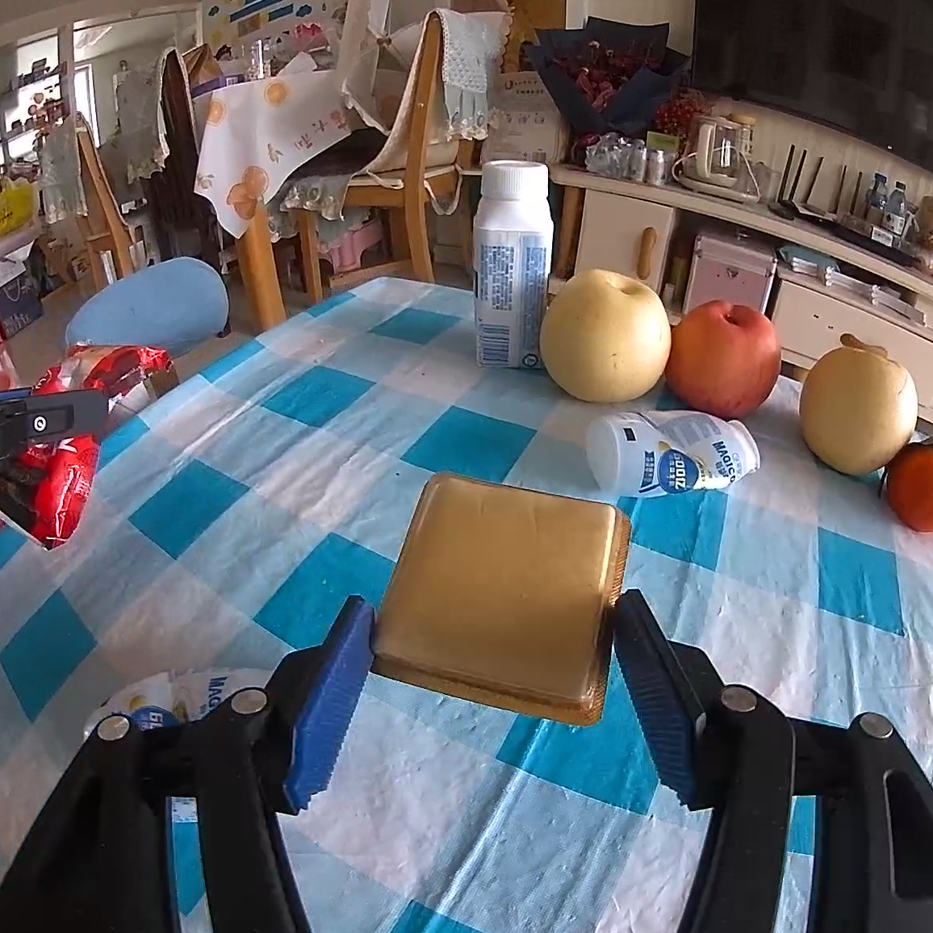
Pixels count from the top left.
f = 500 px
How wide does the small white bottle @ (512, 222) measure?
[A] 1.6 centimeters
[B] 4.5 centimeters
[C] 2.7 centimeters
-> B
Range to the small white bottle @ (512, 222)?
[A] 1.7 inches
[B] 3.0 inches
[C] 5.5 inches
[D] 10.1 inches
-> D
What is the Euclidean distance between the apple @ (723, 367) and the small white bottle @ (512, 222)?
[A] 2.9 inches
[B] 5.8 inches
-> B
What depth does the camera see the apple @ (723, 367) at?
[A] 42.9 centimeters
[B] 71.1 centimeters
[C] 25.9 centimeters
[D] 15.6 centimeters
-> C
